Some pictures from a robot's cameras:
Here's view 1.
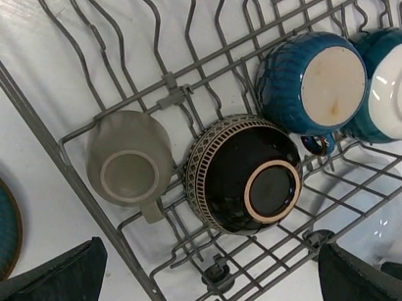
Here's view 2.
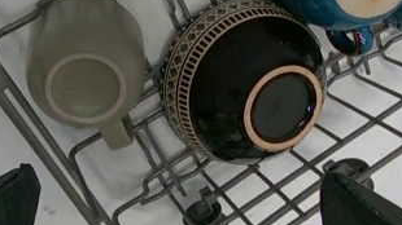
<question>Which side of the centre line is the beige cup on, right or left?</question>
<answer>Left.</answer>
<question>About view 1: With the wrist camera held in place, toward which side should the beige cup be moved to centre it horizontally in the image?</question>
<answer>Right.</answer>
